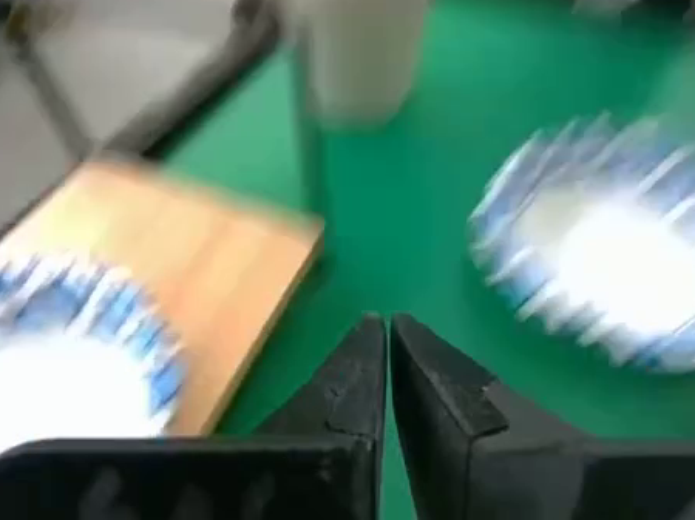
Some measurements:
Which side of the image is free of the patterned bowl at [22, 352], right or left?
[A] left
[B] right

[B]

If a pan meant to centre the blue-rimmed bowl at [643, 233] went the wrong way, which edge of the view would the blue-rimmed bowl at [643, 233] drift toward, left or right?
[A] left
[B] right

[B]

